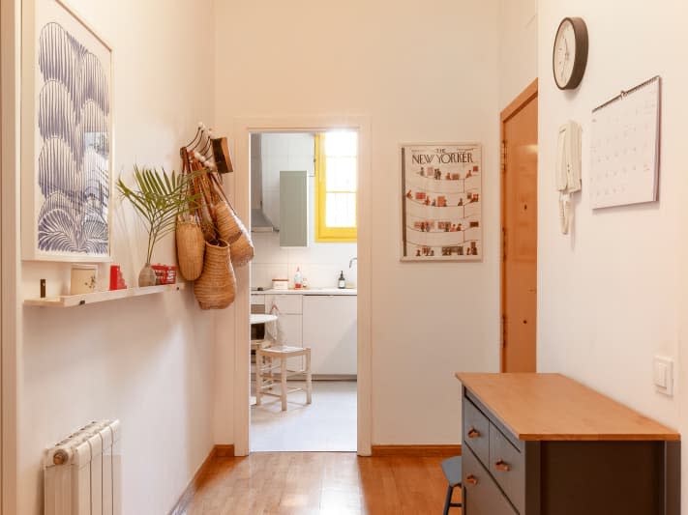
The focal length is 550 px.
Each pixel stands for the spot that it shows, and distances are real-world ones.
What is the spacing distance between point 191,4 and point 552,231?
2.33 metres

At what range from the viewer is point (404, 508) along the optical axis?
9.33 feet

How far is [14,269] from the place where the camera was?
142 centimetres

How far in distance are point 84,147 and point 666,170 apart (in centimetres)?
170

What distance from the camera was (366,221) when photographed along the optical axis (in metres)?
3.61

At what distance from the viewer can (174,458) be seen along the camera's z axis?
108 inches

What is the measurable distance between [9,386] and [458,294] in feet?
8.96

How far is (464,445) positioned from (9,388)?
1.51 m

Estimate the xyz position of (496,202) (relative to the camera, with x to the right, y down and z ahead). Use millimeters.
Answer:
(1003, -362, 3586)

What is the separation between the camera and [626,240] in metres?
1.61

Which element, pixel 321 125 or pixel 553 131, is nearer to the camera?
pixel 553 131

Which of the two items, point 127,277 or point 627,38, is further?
point 127,277

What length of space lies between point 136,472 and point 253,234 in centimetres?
421

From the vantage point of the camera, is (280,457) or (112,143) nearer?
(112,143)

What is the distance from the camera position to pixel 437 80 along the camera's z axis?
362 cm

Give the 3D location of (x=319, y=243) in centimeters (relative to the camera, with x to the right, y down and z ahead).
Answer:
(-28, -16, 628)

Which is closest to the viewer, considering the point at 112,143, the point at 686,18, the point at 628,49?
the point at 686,18

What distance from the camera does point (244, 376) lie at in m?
3.62

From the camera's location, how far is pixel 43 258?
1.50 metres

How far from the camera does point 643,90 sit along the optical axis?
4.91 ft

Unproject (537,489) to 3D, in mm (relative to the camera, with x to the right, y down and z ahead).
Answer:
(484, 581, 1366)

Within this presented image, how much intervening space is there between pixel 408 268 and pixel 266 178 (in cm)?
306

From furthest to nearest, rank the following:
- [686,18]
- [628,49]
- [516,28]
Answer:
[516,28] → [628,49] → [686,18]
